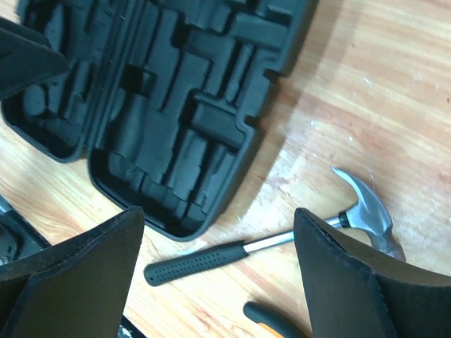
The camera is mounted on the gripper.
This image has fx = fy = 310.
Lateral offset, tool tip to the hammer? (Unit: centimetres)
right: 10

Tell me whether the jaws would still fall short of the hammer once pushed 5cm along their axis. Yes or no?
No.

